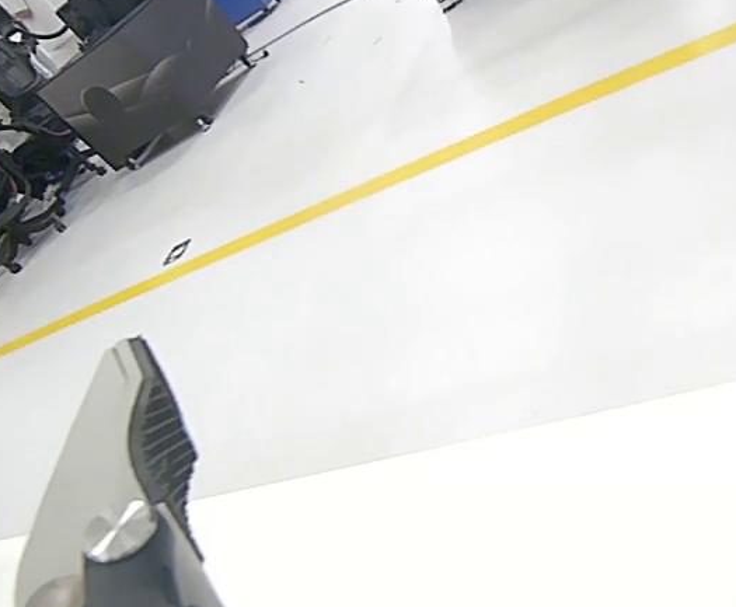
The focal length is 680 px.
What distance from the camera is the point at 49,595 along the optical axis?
0.282 feet

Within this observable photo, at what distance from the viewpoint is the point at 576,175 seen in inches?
59.31

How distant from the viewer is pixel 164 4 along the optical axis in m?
2.794

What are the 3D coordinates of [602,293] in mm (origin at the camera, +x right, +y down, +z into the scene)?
(434, -19, 1206)

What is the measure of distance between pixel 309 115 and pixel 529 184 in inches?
51.11

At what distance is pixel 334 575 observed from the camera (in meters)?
0.407

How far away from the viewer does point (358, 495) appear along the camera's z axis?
434 mm

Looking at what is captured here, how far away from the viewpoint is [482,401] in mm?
1210

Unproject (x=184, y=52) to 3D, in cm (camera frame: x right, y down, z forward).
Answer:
(-73.1, -100.9, 286.7)

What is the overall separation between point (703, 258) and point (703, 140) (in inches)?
13.92

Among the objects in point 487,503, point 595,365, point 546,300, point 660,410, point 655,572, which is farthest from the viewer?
point 546,300

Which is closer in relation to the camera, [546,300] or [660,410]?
[660,410]

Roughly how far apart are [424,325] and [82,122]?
6.797 feet

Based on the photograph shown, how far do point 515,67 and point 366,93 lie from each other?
65.1 cm

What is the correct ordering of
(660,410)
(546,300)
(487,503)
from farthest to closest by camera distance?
(546,300)
(487,503)
(660,410)

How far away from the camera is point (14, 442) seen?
2.177m

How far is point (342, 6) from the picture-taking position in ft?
10.873

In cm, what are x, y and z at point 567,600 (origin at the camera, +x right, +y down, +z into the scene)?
(9.0, 14.0, 29.8)

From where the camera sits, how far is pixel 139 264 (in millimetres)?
2601

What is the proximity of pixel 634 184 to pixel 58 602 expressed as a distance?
1441mm

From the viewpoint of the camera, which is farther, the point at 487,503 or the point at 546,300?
the point at 546,300

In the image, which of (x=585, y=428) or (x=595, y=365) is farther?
(x=595, y=365)

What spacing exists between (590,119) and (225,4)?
88.73 inches
